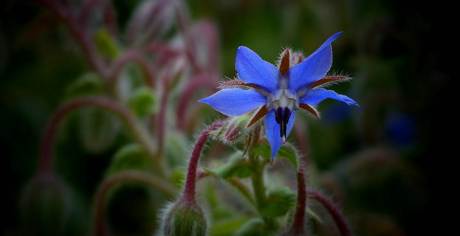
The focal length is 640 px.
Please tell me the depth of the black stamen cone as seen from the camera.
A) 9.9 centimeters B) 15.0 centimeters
A

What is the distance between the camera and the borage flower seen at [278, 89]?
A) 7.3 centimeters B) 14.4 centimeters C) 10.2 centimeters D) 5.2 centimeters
C

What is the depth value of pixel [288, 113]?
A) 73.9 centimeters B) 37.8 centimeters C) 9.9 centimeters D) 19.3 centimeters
C

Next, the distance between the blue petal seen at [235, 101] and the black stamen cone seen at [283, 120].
0.8 centimeters

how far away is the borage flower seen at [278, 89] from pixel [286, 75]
0.3 centimeters

